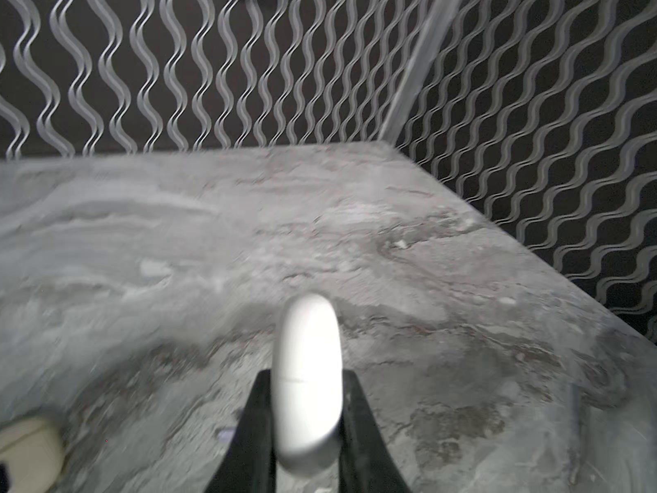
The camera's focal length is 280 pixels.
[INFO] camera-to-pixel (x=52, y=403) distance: 0.19 metres.
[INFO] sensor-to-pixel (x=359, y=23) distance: 0.55 metres.
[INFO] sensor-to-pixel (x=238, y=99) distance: 0.49 metres.
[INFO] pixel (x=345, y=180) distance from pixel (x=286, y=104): 0.20 metres.
